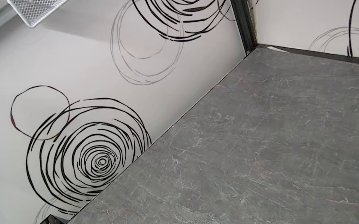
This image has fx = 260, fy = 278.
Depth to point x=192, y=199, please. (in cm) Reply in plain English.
About 47.6 cm.
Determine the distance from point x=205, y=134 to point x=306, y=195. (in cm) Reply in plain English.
I'd say 25.6 cm.
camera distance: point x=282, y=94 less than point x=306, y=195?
Nope.
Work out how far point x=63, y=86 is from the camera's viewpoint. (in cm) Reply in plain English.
About 57.6 cm from the camera.
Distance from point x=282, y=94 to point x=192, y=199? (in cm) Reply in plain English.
Close to 29.5 cm.
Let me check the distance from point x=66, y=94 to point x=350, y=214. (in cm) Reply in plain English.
Just about 57.4 cm.
